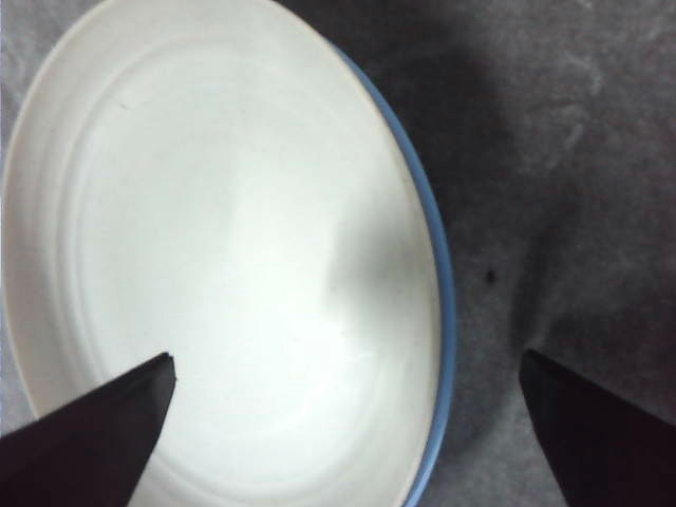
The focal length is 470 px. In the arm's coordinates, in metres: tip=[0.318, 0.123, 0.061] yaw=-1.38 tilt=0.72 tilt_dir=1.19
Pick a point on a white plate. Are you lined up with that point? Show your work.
White plate: at (212, 208)
Where the gripper would land, going straight down: (401, 349)
Error right in the image ≈ -0.080 m
Error up in the image ≈ 0.045 m
Image right, in the arm's axes = (cos(yaw), sin(yaw)) = (cos(-1.38), sin(-1.38)) = (0.190, -0.982)
Image up, in the arm's axes = (-sin(yaw), cos(yaw)) = (0.982, 0.190)
Move = error right · image right + error up · image up = -0.080 · (0.190, -0.982) + 0.045 · (0.982, 0.190) = (0.029, 0.087) m
Target = tip + move = (0.318, 0.123) + (0.029, 0.087) = (0.347, 0.210) m
Length of the move = √(0.029² + 0.087²) = 0.092 m
Lined up (within 0.02 m)? 0.092 ≥ 0.02, so no
